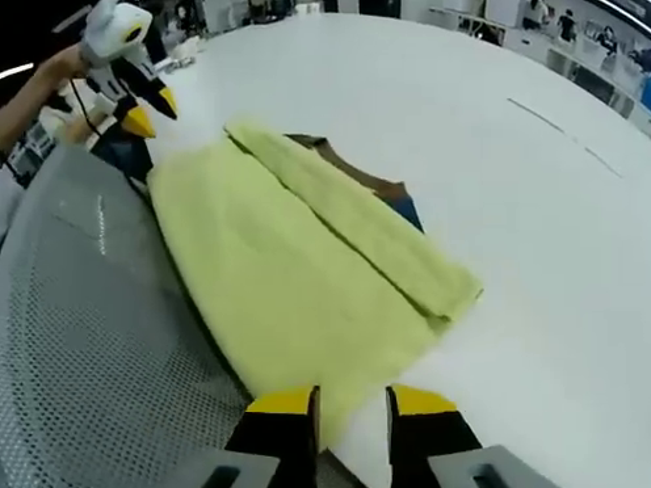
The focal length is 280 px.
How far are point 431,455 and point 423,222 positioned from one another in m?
0.20

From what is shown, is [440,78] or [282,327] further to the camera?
[440,78]

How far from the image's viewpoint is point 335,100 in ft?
1.30

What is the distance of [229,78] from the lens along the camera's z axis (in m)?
0.56

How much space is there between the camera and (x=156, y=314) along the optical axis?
0.21 metres

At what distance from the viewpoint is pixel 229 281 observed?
208 mm

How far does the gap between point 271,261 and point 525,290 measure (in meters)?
0.21

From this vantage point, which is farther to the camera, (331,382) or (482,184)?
(482,184)

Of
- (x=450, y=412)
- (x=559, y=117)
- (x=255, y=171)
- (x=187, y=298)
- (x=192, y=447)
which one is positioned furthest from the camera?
(x=559, y=117)

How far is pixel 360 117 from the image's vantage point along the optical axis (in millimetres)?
354

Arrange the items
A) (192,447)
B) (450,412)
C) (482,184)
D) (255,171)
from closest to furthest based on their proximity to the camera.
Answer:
(450,412), (192,447), (482,184), (255,171)

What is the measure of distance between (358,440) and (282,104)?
1.468 ft

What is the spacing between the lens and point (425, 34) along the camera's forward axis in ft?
2.40

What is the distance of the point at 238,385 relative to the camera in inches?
6.78

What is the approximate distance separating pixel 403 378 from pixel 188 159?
0.35 meters

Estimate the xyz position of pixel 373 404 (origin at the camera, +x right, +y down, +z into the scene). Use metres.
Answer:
(0.028, 0.099, 0.149)

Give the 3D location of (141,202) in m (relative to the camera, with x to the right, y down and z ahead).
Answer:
(-0.248, -0.060, 0.312)

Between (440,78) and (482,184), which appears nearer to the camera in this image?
(482,184)

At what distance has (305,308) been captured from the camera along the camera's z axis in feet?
0.62

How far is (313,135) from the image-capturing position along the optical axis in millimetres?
334

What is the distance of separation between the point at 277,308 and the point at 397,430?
0.439 ft

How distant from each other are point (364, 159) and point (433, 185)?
0.08 m

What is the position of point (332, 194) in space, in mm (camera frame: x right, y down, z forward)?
(6, -45, 254)
